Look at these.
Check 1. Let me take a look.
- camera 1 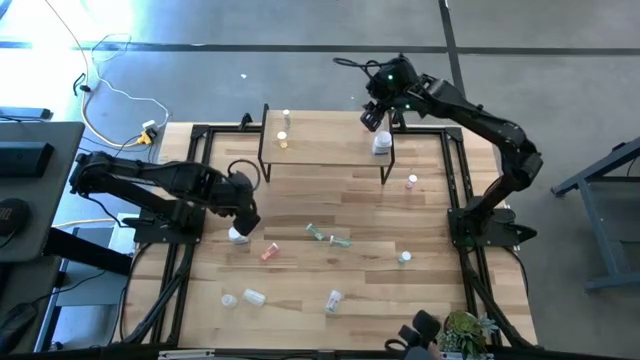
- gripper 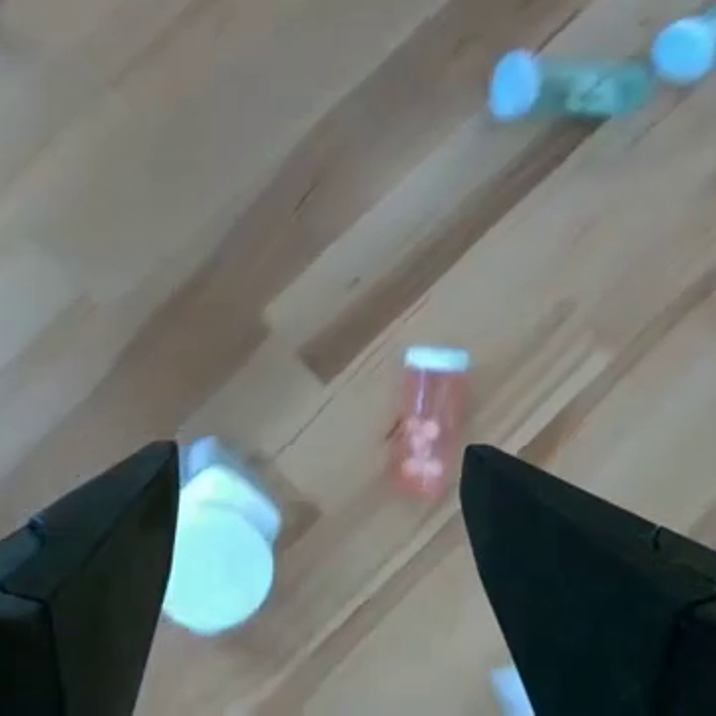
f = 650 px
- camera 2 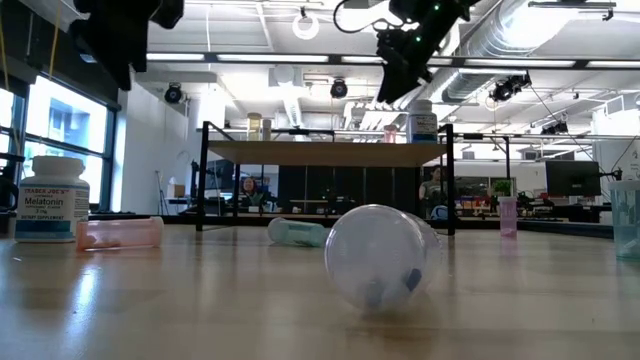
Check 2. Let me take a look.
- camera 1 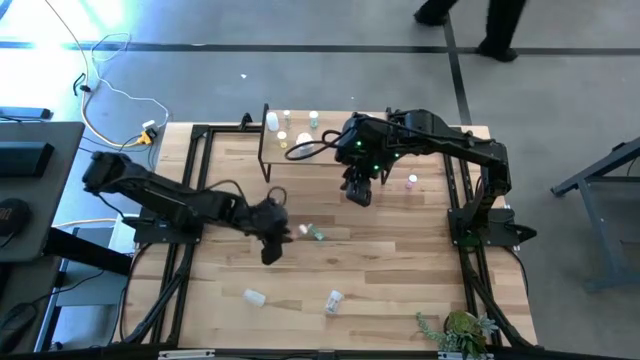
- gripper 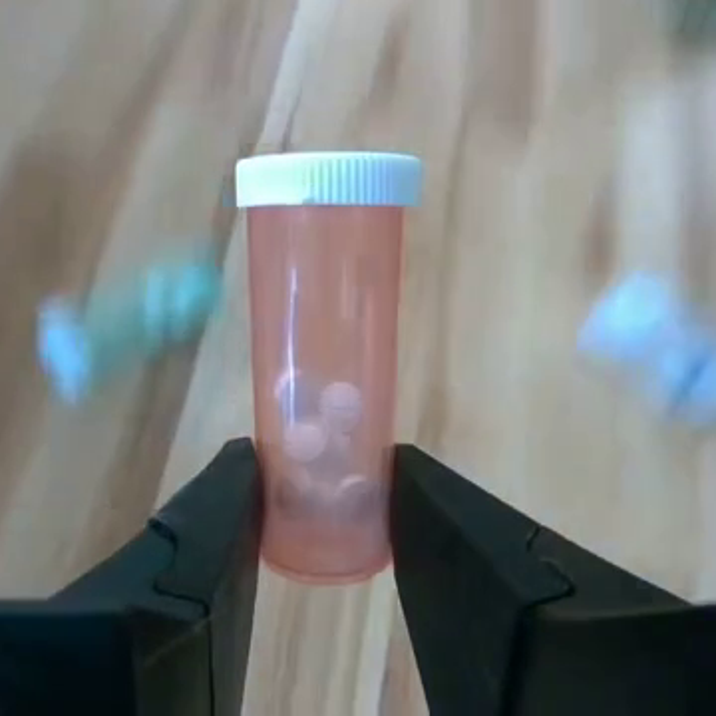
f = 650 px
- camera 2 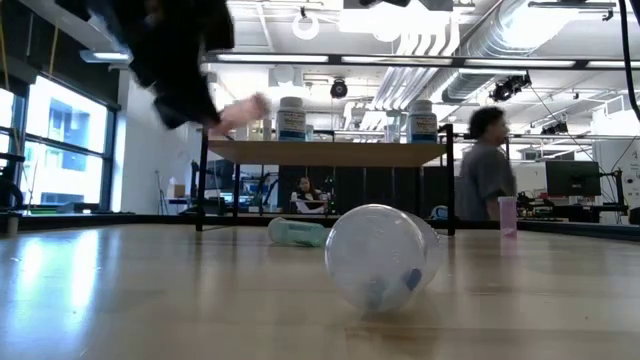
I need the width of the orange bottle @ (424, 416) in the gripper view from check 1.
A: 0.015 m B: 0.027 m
B
